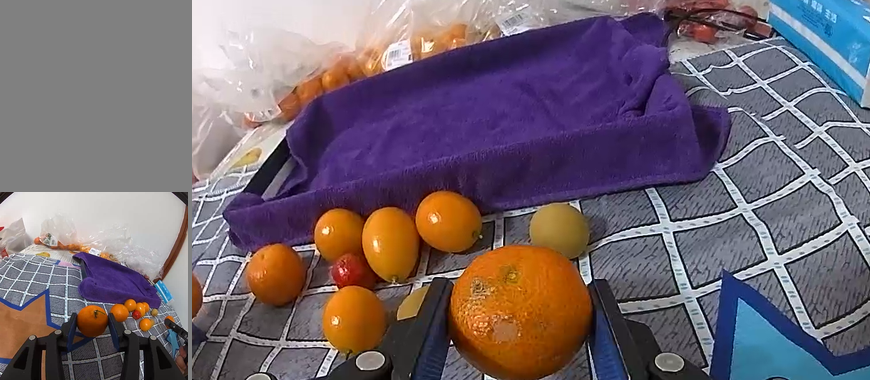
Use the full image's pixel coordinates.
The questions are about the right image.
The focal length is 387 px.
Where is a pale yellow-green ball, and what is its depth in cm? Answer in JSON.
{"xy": [558, 230], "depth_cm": 17.1}
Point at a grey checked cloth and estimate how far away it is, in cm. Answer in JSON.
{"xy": [826, 204], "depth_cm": 14.0}
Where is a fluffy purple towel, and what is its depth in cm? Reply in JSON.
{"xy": [487, 115], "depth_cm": 30.2}
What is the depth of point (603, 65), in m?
0.310
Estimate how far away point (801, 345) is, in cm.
10.8
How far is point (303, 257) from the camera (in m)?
0.228
